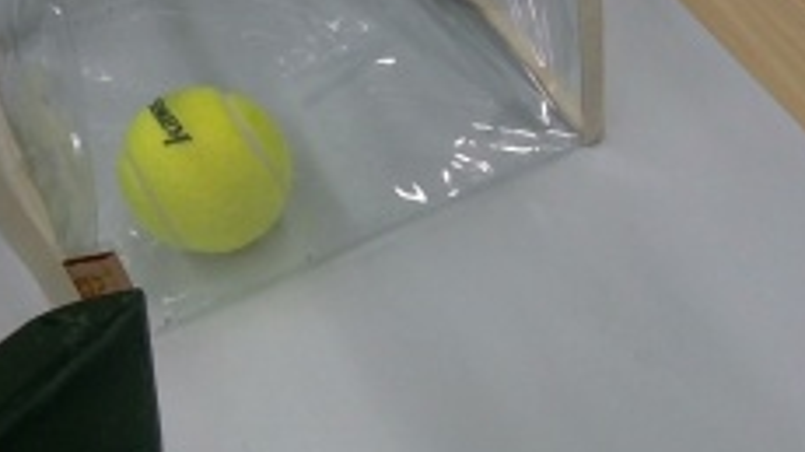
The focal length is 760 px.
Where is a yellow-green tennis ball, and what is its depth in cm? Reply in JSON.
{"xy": [208, 155], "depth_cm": 28.1}
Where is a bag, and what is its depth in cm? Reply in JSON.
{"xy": [236, 50], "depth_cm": 39.4}
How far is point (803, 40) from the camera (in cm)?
43.4
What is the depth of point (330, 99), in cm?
37.8
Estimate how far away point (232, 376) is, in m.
0.30
